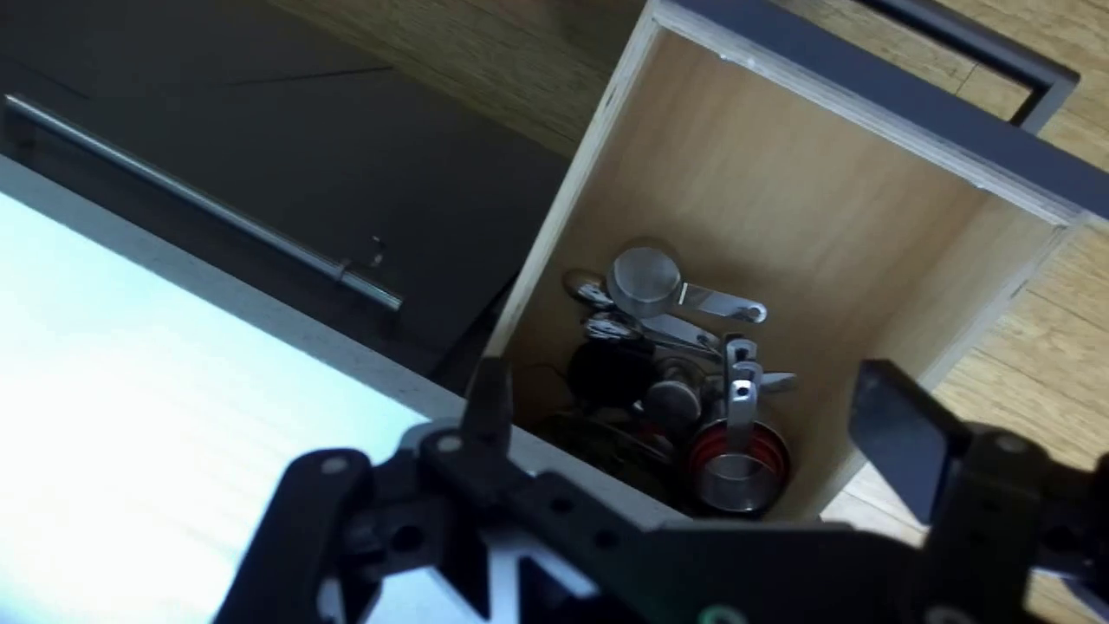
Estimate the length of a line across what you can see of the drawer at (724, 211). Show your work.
Actual size ≈ 25.7 cm
Endpoints: (582, 145), (981, 333)
Size in pixels = √((981 - 582)² + (333 - 145)²) = 441 px
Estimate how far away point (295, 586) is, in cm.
8.2
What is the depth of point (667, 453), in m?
0.526
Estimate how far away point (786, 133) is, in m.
0.426
